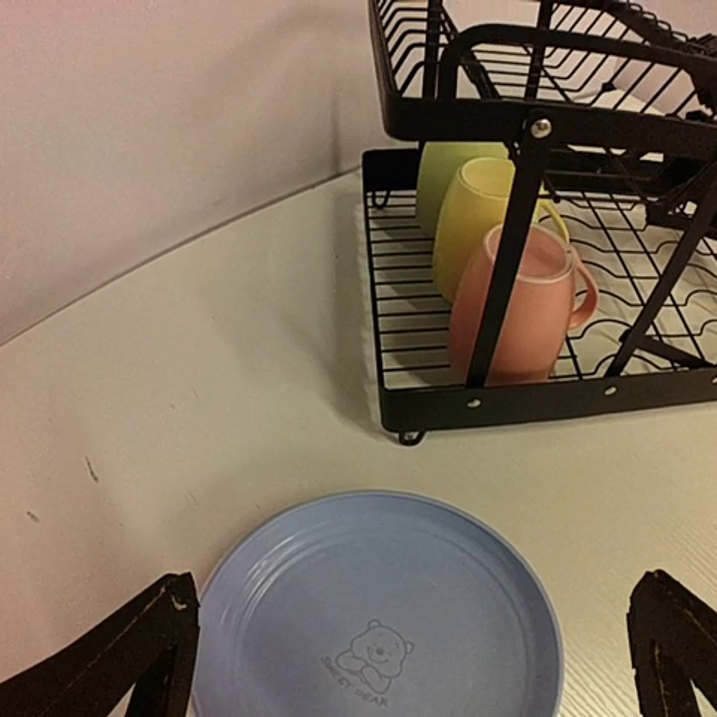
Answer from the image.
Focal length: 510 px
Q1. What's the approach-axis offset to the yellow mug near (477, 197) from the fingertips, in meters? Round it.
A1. 0.28 m

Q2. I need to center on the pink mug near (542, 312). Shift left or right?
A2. Right

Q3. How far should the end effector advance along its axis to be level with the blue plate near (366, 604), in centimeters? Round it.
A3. 12 cm

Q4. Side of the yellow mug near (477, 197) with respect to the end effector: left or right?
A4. Right

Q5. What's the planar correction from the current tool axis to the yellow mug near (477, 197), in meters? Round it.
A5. Right: 0.04 m, up: 0.04 m

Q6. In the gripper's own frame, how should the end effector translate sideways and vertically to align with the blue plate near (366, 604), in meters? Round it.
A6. Left: 0.03 m, down: 0.16 m

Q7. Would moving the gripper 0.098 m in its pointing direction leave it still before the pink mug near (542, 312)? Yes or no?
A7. Yes

